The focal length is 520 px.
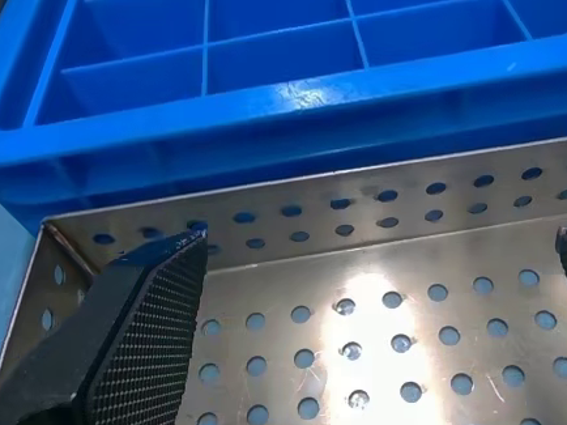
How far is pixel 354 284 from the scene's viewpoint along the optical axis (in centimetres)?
17.5

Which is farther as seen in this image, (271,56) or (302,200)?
(271,56)

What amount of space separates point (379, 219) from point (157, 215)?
0.07 metres

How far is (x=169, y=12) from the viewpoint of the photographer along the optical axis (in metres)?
0.24

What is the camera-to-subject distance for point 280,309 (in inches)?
6.90

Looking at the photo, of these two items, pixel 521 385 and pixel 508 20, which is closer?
pixel 521 385

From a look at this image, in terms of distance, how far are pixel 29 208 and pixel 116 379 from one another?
126 millimetres

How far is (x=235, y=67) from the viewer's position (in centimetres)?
20.6

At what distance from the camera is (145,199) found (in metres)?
0.17

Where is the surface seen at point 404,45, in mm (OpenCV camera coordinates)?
(50, -69, 206)

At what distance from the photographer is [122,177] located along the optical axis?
16.5 centimetres

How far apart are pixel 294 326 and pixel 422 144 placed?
73 millimetres

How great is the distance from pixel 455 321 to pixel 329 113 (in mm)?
77

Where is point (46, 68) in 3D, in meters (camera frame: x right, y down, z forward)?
(-0.090, -0.055, 0.199)

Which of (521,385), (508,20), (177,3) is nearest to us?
(521,385)

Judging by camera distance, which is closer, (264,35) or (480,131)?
(480,131)

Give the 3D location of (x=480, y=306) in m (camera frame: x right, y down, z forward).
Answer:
(0.064, 0.031, 0.162)

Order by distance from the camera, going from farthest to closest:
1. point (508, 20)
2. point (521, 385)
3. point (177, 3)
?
point (177, 3), point (508, 20), point (521, 385)

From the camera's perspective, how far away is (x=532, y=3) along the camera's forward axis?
19.7 cm

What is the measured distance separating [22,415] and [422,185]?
5.01 inches

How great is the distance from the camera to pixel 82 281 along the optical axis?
0.18 metres

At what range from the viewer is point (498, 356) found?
153 millimetres

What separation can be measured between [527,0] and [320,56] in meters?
0.09
